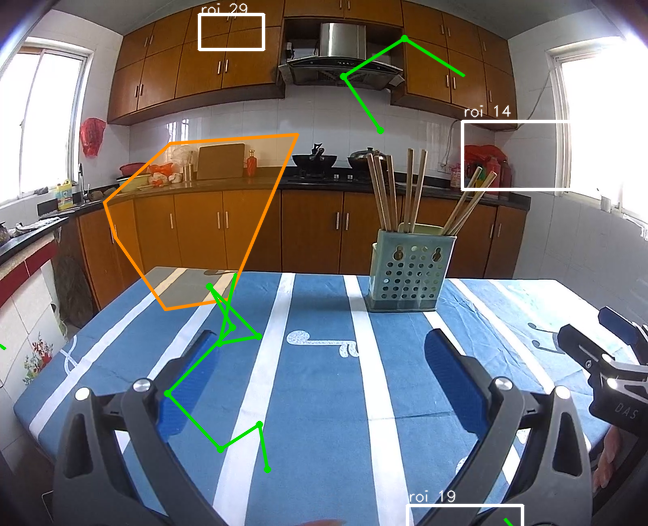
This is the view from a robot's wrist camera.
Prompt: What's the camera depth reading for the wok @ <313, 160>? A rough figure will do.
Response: 1.5 m.

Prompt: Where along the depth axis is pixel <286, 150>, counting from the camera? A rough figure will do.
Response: 1.9 m.

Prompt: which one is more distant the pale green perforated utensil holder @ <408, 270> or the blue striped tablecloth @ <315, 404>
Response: The pale green perforated utensil holder.

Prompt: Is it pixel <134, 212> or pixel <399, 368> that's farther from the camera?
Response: Pixel <134, 212>.

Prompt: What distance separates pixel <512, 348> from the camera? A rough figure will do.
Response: 0.3 m.

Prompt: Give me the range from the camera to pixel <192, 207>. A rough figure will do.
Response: 1.5 m.

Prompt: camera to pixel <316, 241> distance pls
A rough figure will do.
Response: 1.6 m.

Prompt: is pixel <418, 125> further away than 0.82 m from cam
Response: Yes.

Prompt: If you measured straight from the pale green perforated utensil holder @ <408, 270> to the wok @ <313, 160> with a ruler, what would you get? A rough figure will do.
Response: 1.3 m.

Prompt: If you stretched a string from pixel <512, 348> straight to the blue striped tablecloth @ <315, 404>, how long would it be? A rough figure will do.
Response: 0.3 m.

